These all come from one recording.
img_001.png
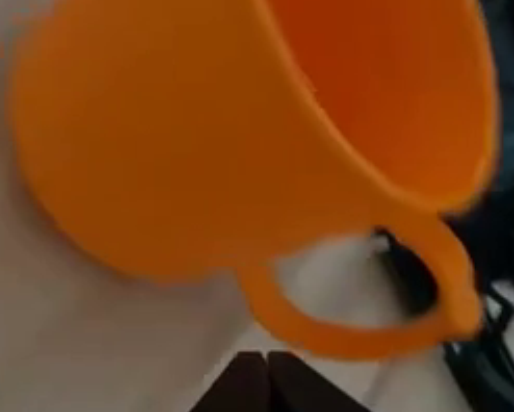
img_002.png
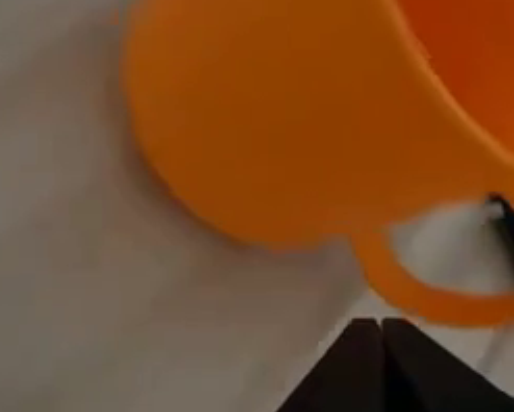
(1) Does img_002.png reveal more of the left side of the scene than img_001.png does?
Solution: Yes
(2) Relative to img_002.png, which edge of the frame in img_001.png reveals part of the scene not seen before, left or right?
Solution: Right
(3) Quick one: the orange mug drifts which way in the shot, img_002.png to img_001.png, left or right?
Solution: Left
